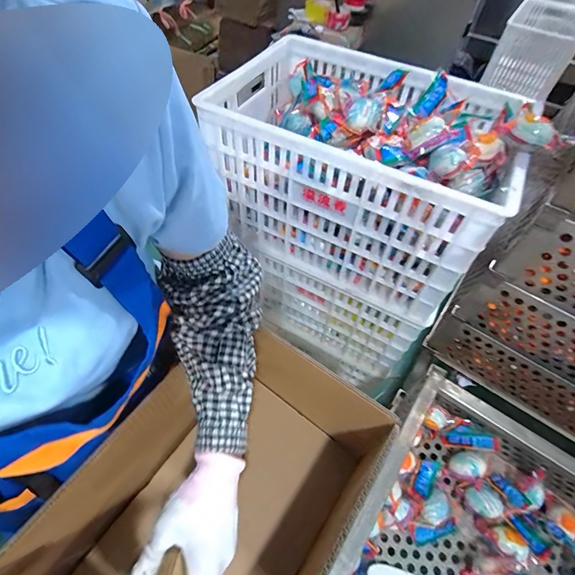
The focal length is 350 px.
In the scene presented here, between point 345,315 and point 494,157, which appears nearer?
point 494,157

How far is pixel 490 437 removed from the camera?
1.988 feet

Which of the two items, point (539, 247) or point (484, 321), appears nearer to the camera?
point (539, 247)

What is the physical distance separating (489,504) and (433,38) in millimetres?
1534

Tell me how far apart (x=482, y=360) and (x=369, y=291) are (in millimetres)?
264

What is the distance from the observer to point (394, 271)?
580 millimetres

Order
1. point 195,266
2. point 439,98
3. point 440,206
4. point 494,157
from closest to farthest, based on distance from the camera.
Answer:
point 195,266 → point 440,206 → point 494,157 → point 439,98

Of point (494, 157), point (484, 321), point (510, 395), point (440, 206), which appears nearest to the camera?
point (440, 206)

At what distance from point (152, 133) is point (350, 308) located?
0.557 meters

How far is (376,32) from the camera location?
1429 millimetres

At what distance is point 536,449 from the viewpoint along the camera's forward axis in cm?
53.1

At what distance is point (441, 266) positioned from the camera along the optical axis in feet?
1.681

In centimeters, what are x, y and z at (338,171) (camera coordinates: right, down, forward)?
(7.4, -16.8, 50.9)

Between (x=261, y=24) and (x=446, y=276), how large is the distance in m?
1.463

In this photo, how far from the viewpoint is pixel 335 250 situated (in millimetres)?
615

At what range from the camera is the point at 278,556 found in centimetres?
50.9

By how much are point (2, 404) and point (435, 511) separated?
0.602 metres

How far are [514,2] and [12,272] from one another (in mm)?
2364

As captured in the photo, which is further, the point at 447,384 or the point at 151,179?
the point at 447,384

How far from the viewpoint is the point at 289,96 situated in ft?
2.279

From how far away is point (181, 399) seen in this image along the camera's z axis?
0.505 metres

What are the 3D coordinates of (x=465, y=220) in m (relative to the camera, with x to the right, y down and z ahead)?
(0.221, -0.084, 0.442)

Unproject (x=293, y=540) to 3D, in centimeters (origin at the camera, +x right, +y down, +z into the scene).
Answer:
(0.8, 37.9, 52.2)
